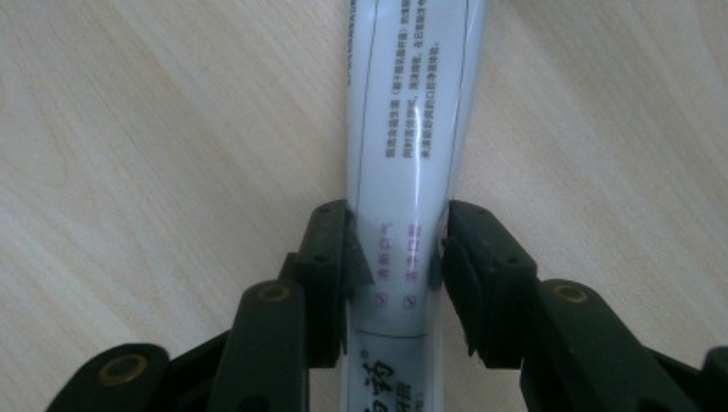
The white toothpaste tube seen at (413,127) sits 0.079 meters from the camera.
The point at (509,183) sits 0.125 meters from the camera.
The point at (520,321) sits 0.069 meters from the camera.
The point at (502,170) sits 0.125 meters from the camera.
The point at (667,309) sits 0.128 meters from the camera.
